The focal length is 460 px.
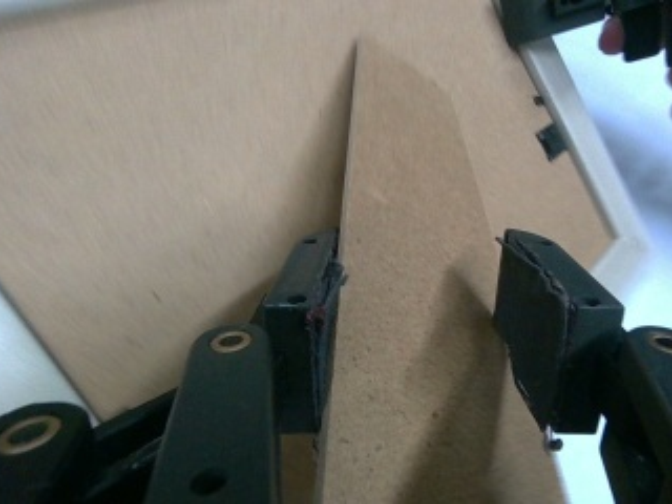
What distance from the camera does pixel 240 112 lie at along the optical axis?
0.152 m

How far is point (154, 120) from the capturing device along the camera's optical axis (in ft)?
0.459

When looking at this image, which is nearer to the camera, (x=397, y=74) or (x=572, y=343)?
(x=572, y=343)

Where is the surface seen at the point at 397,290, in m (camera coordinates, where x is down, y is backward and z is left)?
(0.008, -0.095, -0.013)

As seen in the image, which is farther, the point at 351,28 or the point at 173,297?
the point at 351,28

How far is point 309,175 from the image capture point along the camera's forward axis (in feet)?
0.524

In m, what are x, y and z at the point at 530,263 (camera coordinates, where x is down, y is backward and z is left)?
(0.002, -0.085, -0.038)

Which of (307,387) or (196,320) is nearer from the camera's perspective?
(307,387)

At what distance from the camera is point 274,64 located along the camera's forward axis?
15.9 cm

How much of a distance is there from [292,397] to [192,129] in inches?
3.89

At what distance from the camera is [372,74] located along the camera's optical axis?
0.536ft

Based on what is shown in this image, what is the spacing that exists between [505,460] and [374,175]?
73 mm

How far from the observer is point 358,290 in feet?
0.298

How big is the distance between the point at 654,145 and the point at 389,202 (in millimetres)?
298

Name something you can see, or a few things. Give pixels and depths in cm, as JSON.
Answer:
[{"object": "easel stand", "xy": [408, 261], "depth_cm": 10.0}]

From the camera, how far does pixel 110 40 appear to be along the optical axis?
0.137m

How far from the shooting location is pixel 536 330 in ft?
0.265

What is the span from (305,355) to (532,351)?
42mm
